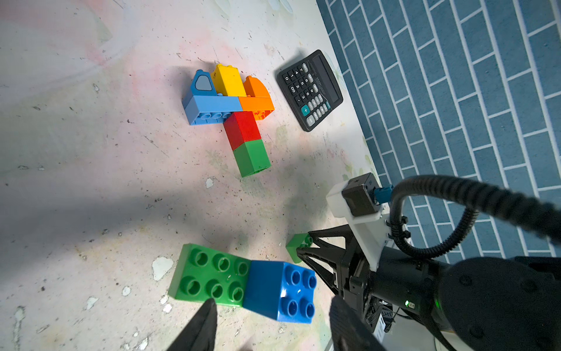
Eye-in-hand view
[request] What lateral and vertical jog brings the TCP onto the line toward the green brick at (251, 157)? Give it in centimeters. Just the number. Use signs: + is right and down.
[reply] (-3.0, -0.5)
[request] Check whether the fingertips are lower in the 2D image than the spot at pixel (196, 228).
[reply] yes
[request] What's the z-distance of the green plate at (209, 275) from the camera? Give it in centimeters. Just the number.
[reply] 13.0
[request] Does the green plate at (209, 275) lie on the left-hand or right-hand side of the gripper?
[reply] left
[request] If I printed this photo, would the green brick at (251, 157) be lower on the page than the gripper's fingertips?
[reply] no
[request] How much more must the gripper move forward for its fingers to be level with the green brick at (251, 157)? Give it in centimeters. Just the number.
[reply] 18.4
